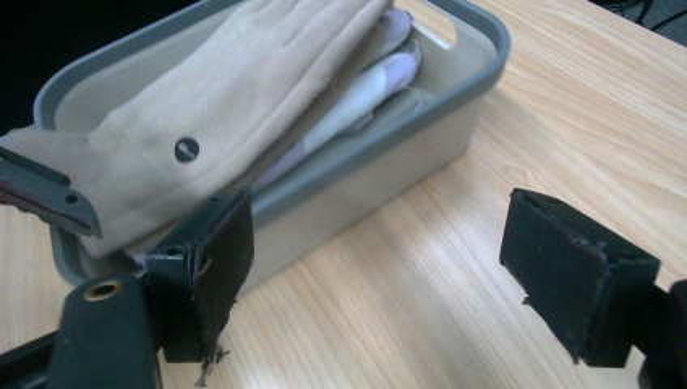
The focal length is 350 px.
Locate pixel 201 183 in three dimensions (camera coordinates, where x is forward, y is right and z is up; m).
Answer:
(0.192, -0.077, 0.005)

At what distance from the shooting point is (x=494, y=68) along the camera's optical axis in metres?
0.189

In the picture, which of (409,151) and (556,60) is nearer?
(409,151)

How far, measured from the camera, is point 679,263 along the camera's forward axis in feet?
0.682

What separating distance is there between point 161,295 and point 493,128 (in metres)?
0.269

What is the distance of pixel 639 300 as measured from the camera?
0.065 meters

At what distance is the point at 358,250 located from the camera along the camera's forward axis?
240mm

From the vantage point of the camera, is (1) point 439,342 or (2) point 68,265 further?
(1) point 439,342

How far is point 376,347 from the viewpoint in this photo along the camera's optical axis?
0.208 metres

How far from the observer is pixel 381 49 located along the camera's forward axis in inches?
9.25

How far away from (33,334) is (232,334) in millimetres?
140

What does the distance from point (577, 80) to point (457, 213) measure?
0.535ft

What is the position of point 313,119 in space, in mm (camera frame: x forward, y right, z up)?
(213, -18, 45)

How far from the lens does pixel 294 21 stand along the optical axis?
0.201m

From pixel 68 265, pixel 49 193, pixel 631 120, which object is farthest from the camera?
pixel 631 120

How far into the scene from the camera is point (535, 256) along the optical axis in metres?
0.084

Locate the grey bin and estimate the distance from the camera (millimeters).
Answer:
[477, 73], 189 millimeters

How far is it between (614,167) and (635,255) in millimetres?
229
